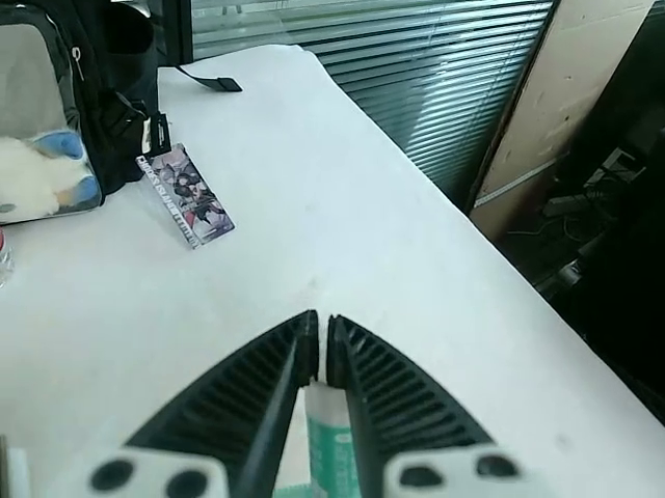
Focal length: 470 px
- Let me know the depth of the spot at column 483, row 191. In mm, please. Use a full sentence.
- Looking through the camera, the spot at column 483, row 191 is about 1270 mm away.
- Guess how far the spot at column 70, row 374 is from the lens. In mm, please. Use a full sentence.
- From the lens, the spot at column 70, row 374 is about 358 mm away.
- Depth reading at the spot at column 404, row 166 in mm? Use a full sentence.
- From the look of it, the spot at column 404, row 166 is 581 mm from the camera.
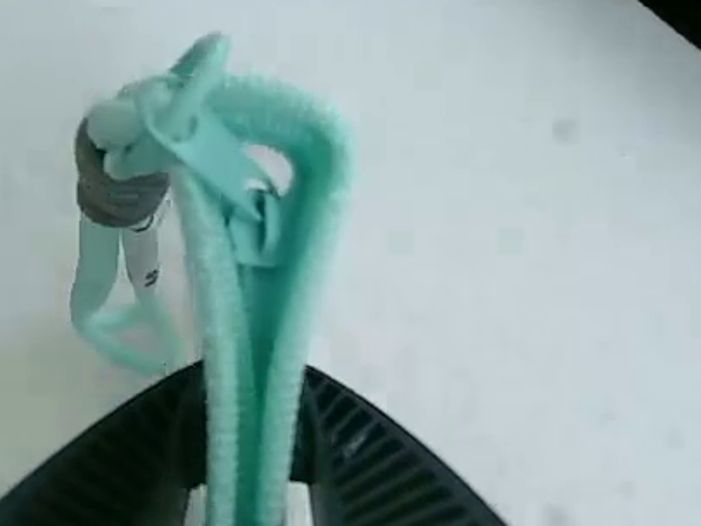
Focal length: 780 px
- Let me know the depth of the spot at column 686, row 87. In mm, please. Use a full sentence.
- Looking through the camera, the spot at column 686, row 87 is about 431 mm away.
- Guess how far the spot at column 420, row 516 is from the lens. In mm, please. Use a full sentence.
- From the lens, the spot at column 420, row 516 is about 95 mm away.
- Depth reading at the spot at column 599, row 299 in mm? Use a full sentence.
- From the look of it, the spot at column 599, row 299 is 377 mm from the camera.
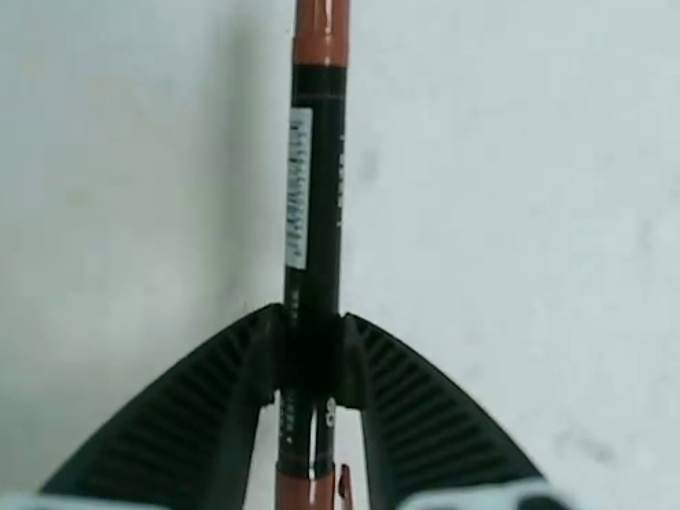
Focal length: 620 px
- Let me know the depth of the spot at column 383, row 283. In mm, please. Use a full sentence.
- Looking through the camera, the spot at column 383, row 283 is about 168 mm away.
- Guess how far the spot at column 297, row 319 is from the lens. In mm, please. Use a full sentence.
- From the lens, the spot at column 297, row 319 is about 127 mm away.
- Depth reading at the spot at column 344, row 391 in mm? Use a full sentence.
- From the look of it, the spot at column 344, row 391 is 124 mm from the camera.
